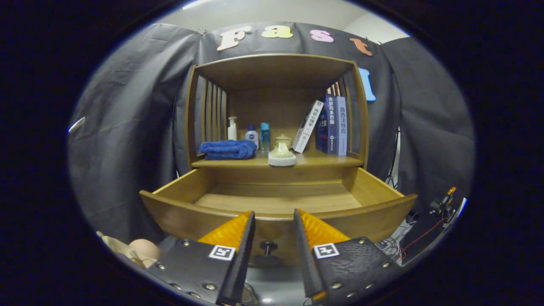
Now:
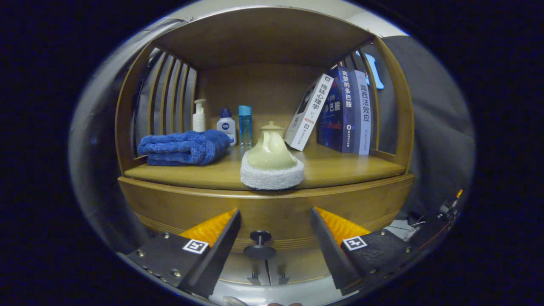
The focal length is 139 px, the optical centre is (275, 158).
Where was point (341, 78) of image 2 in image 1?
[327, 103]
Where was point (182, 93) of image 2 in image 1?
[219, 110]
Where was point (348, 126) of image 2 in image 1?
[331, 137]
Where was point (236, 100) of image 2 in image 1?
[258, 117]
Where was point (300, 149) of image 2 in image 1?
[300, 152]
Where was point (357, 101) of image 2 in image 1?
[337, 119]
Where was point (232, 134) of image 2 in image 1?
[256, 142]
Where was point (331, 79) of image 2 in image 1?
[322, 103]
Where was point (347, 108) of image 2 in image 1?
[331, 124]
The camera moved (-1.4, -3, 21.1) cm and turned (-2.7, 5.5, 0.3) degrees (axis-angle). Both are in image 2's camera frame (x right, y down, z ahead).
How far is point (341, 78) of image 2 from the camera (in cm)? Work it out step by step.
Same point in image 1: (327, 103)
Lens distortion: too large to triangulate
Estimated depth: about 26.8 cm
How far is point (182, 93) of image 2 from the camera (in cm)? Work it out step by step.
Same point in image 1: (219, 110)
Lens distortion: too large to triangulate
Estimated depth: about 33.2 cm
